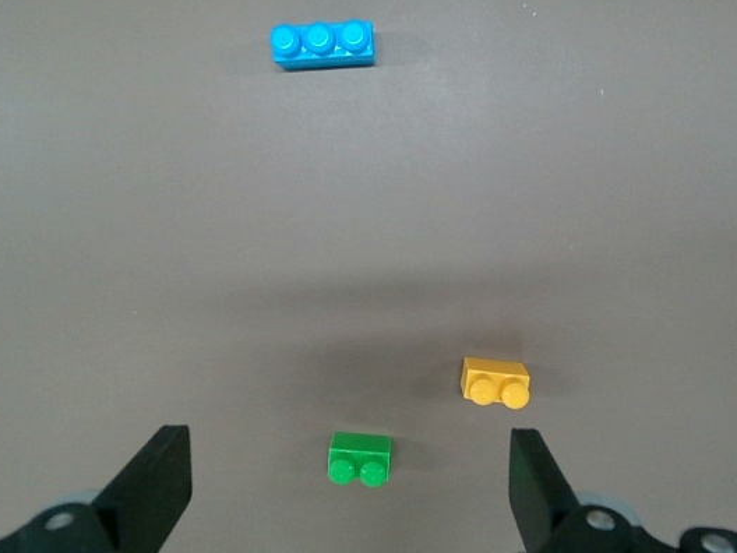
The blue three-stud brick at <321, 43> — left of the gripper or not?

yes

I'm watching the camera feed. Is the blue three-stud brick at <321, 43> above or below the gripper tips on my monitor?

above

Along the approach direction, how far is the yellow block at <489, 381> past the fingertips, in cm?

approx. 35.3 cm

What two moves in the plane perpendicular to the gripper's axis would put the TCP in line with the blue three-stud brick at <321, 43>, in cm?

left by 4.8 cm, then up by 20.3 cm

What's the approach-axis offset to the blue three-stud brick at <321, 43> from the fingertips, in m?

approx. 0.334 m

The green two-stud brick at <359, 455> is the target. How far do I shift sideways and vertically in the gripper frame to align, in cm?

left by 1.8 cm, then down by 19.6 cm

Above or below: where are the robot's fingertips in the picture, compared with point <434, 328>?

below

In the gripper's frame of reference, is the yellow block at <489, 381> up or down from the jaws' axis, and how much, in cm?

down by 11.2 cm

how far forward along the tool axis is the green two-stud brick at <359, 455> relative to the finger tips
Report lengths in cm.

approx. 37.0 cm

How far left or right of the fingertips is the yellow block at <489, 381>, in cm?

right by 10.9 cm

